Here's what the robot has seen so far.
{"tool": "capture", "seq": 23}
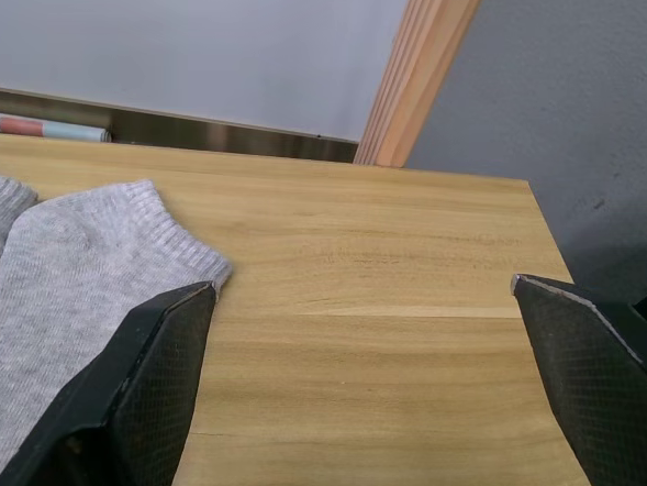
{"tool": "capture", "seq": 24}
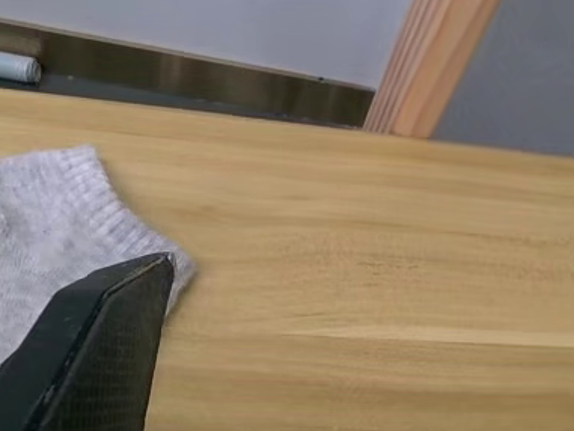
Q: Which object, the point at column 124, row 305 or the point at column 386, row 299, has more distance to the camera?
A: The point at column 386, row 299.
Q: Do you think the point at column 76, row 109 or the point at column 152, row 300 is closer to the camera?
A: The point at column 152, row 300.
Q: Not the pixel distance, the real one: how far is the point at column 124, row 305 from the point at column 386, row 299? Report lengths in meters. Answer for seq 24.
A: 0.13 m.
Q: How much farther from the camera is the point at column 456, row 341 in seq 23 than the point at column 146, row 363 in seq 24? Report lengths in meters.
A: 0.10 m.
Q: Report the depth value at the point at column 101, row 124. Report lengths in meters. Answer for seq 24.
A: 0.25 m.
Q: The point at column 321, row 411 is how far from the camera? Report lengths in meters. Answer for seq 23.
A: 0.16 m.
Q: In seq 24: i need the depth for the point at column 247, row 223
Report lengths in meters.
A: 0.22 m.
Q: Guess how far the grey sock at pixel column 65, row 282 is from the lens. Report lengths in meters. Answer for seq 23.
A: 0.17 m.
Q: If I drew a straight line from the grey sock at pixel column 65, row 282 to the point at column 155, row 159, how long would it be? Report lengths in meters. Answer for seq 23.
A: 0.09 m.
